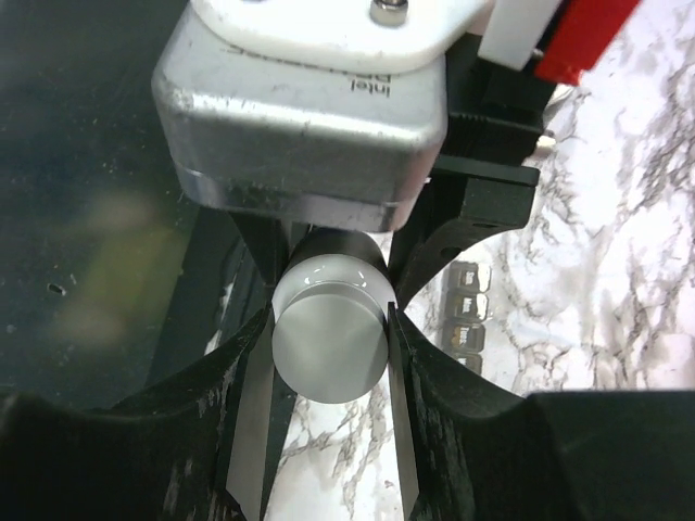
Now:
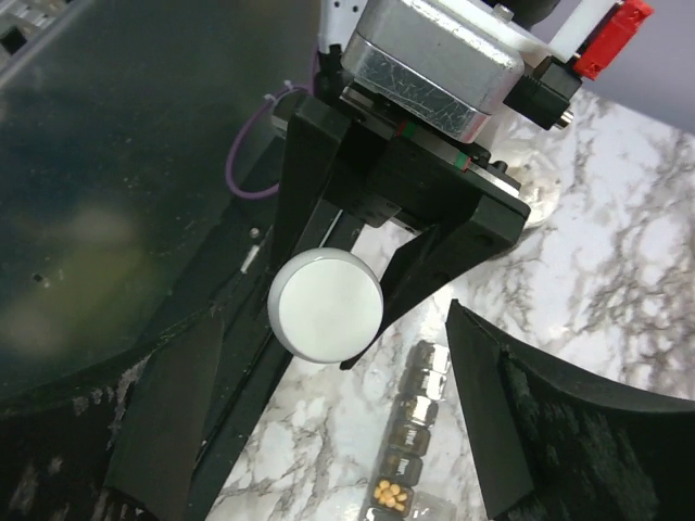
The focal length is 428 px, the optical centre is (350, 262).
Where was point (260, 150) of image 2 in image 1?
hidden
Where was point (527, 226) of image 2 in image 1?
[550, 102]
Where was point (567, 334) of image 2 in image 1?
[621, 216]
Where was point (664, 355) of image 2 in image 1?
out of view
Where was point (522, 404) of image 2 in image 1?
on the gripper
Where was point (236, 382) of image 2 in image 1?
hidden
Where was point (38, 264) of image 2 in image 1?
[49, 274]
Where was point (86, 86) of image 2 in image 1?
[34, 73]
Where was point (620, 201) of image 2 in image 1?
[669, 36]
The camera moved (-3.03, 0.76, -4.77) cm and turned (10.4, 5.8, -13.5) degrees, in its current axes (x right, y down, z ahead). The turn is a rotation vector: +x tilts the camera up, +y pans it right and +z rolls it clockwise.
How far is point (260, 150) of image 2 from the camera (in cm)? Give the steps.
Same point in image 1: hidden, so can't triangulate
Depth by eye ≈ 55.4 cm
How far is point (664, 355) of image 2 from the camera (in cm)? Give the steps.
Same point in image 1: out of view, so can't triangulate
Depth by eye ≈ 49.8 cm
